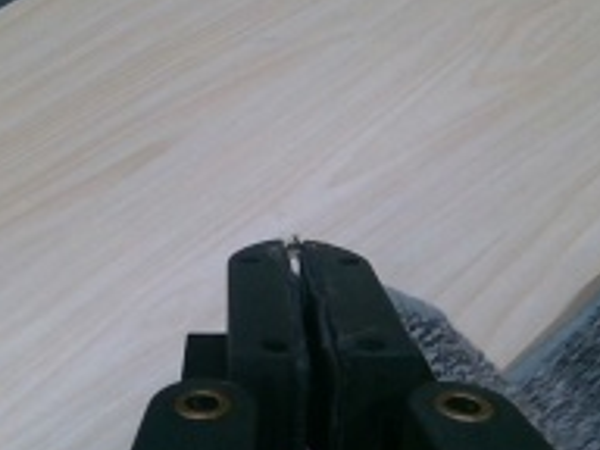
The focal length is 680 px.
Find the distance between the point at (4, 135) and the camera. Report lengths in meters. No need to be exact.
0.27 m.
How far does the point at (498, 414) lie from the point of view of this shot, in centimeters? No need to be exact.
7 cm.
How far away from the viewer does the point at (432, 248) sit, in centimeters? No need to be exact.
25 cm.
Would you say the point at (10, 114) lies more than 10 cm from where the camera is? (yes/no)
Yes.
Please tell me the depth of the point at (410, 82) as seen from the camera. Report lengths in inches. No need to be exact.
11 in.
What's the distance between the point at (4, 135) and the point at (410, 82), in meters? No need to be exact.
0.17 m.
